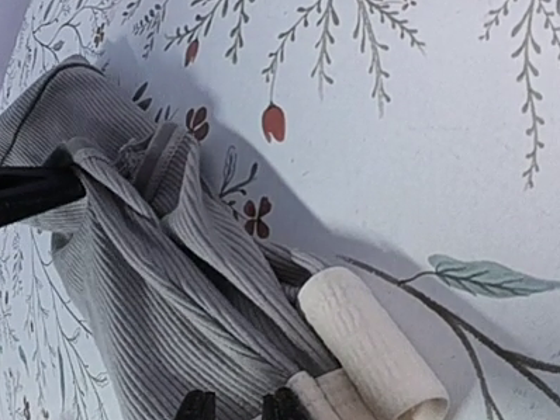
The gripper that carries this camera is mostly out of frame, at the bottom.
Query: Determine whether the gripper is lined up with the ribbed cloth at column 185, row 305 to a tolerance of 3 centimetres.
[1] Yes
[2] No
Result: [1] Yes
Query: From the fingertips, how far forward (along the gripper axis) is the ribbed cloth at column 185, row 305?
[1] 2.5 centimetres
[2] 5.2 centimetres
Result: [1] 2.5 centimetres
